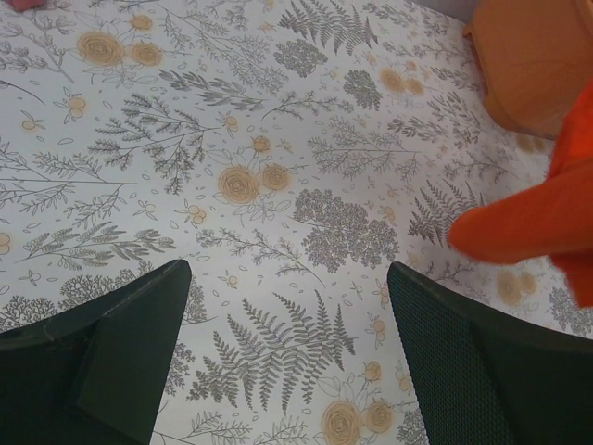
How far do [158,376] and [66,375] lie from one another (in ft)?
0.171

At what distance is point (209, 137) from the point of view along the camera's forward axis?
35.6cm

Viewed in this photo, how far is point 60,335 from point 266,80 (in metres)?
0.384

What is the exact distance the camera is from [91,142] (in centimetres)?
30.8

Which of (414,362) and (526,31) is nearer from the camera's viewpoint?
(414,362)

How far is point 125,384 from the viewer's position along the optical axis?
3.71 inches

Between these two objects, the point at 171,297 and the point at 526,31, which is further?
the point at 526,31

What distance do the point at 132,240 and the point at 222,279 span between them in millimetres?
81

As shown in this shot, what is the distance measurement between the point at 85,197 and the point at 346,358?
0.269 meters

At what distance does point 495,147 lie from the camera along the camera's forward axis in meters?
0.546

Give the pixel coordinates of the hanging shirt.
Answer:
(537,222)

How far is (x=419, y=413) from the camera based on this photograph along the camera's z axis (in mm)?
352

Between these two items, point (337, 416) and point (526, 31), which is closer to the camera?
point (337, 416)

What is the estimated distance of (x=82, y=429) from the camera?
0.077m

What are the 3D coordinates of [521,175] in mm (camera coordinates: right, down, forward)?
(355, -77, 550)

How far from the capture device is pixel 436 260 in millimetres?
425

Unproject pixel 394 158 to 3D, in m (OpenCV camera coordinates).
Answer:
(0.130, -0.083, 0.450)

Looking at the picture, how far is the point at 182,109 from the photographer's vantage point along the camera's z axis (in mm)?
354
